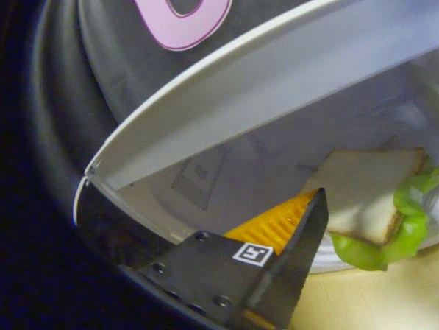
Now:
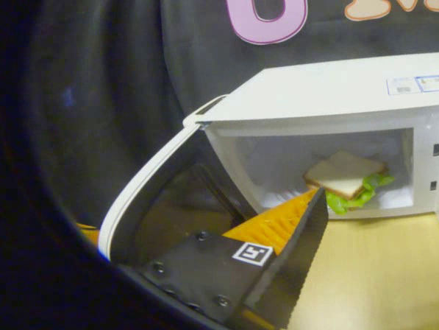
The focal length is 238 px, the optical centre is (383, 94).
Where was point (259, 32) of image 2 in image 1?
[185, 33]
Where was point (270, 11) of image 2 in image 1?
[189, 1]
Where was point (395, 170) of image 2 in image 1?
out of view
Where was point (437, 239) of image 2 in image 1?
out of view
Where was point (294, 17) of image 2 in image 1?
out of view
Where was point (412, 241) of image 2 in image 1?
out of view
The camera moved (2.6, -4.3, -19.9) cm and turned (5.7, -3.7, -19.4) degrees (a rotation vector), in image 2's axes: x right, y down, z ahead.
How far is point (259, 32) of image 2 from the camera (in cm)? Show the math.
Same point in image 1: (185, 33)
Lens distortion: too large to triangulate
Estimated depth ≈ 59.2 cm
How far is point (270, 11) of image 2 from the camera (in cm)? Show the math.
Same point in image 1: (189, 1)
Lens distortion: too large to triangulate
Estimated depth ≈ 56.9 cm
